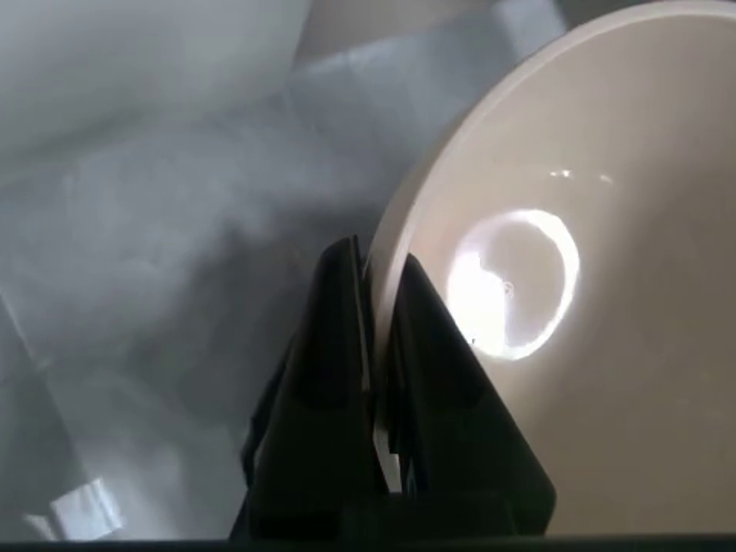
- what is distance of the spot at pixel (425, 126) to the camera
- approximately 74.1 centimeters
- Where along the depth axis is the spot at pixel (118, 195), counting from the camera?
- approximately 62.3 centimeters
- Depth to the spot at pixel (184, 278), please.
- approximately 66.5 centimeters
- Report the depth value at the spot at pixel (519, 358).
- approximately 16.1 centimeters
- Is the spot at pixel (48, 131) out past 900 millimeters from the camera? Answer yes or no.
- no
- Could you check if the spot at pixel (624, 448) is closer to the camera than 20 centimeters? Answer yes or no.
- yes
